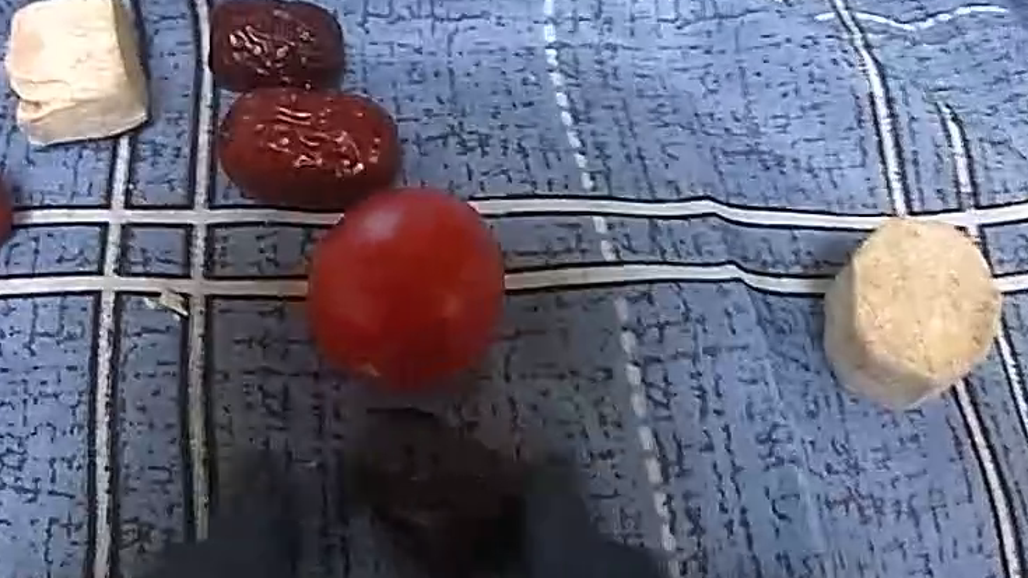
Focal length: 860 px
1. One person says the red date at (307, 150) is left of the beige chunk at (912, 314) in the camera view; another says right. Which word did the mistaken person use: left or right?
Right.
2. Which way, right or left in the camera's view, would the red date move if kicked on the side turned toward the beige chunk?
Left.
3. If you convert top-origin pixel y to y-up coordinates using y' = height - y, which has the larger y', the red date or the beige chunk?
The red date.
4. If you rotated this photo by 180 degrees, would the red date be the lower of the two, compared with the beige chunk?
Yes.
